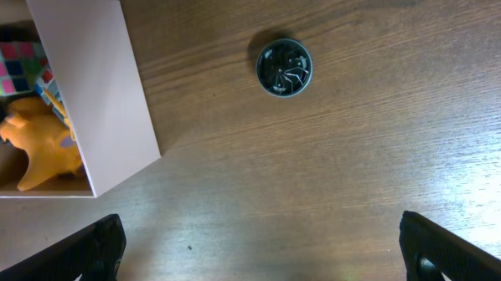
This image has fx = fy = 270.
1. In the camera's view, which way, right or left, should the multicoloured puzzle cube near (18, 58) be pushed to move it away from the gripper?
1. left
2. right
1
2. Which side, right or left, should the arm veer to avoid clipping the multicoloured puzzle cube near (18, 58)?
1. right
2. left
1
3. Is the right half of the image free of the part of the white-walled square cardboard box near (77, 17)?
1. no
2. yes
2
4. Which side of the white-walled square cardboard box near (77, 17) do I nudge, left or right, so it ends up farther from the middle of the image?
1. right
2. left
1
